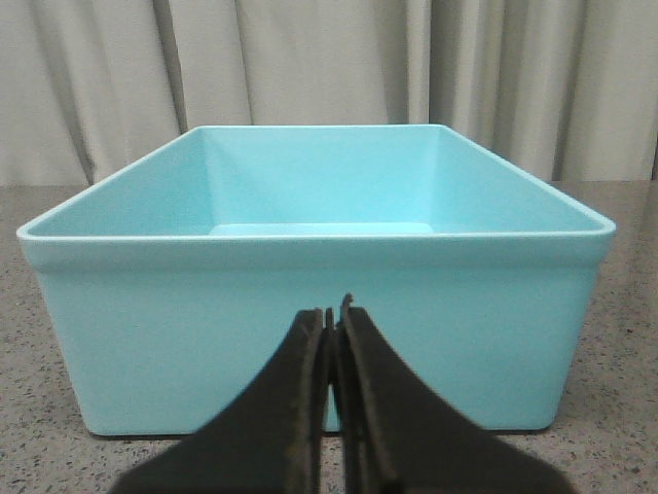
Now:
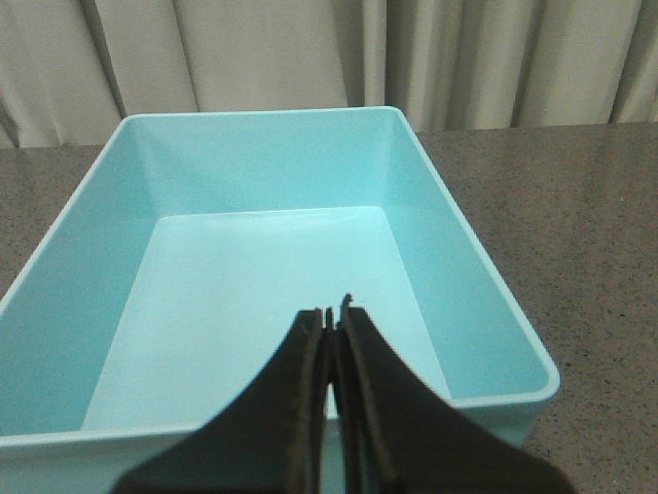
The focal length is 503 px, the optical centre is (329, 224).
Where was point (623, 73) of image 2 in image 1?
out of view
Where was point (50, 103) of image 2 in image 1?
[127, 143]
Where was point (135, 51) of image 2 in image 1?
[206, 98]
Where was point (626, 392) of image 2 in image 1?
out of view
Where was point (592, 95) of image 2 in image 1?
[632, 151]
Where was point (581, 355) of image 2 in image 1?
[644, 329]
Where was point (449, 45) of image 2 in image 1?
[489, 105]
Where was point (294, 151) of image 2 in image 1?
[345, 164]
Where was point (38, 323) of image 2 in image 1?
[112, 232]
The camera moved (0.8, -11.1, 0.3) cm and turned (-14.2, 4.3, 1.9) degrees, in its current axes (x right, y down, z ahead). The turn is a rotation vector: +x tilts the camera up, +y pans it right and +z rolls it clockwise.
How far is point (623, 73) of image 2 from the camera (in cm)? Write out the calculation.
In image 1: out of view, so can't triangulate
Depth: about 66.1 cm
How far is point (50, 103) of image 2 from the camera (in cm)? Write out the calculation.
In image 1: (127, 143)
Lens distortion: small
Corrected for the turn = (127, 143) rotated by (14.2, -4.3, -1.9) degrees = (59, 10)
Shift in y = 10 - 103 = -93 px
Pixels from centre = 10 - 224 = -214 px
Depth = (focal length * move down - pixels from centre * move ahead) / shift = (503 * (-11.1) - (-214) * 0.3) / (-93) = (-5583.3 - (-64.2)) / (-93) = -5519.1 / (-93) = 59.3 cm
